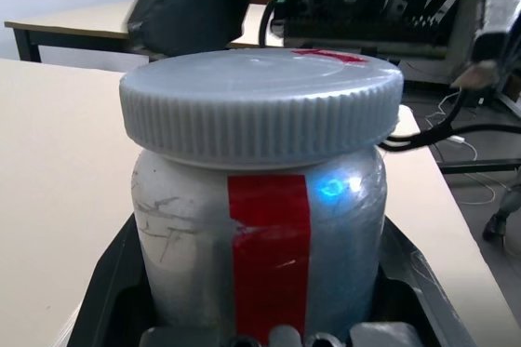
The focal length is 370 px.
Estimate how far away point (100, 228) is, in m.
0.306
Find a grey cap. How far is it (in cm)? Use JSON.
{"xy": [260, 100], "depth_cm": 6.0}
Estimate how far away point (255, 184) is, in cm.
6.7
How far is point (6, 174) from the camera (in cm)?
36.2
